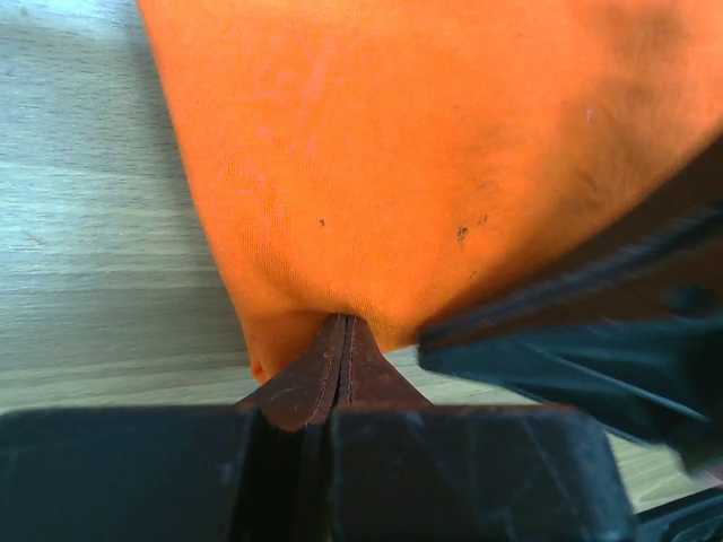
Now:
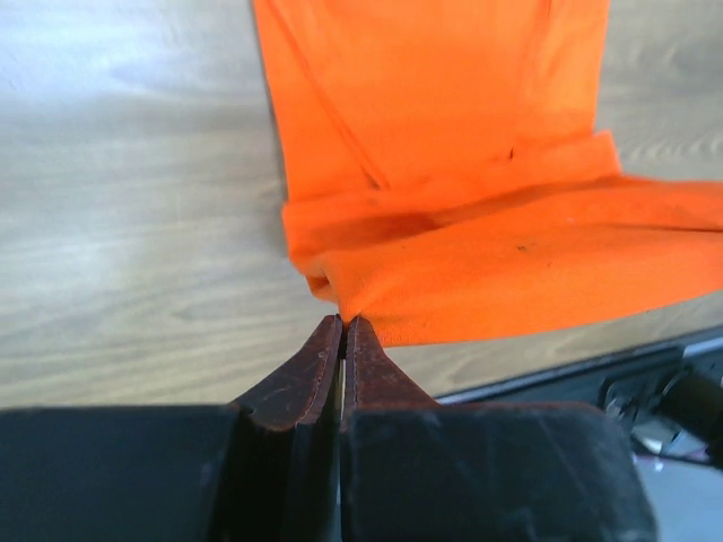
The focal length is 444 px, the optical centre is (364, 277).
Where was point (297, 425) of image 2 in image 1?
on the gripper
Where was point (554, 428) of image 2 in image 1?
on the gripper
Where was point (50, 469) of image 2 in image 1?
on the gripper
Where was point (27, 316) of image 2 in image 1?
out of view
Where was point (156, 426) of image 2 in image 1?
on the gripper
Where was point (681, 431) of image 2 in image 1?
out of view
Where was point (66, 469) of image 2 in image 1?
on the gripper
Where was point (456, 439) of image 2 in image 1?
on the gripper
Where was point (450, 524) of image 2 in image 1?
on the gripper
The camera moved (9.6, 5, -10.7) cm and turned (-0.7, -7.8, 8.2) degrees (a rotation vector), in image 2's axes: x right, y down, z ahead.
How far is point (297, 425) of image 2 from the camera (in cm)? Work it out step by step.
Match in image 1: it moves with the camera, so can't triangulate
Estimated depth ≈ 6.1 cm
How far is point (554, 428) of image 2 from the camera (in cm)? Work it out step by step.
Match in image 1: it moves with the camera, so can't triangulate
Estimated depth ≈ 3.3 cm
